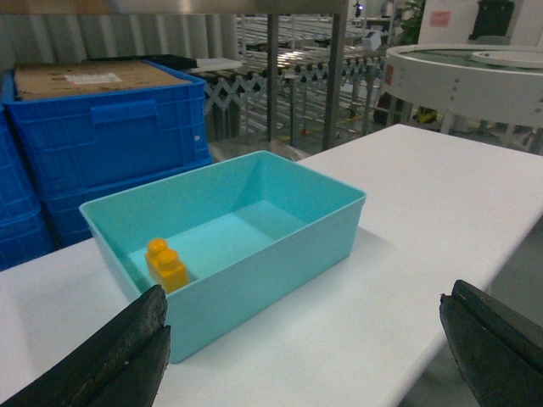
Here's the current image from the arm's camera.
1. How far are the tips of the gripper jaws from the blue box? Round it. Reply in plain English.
About 30 centimeters straight-line.
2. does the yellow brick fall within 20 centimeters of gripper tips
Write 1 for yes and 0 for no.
0
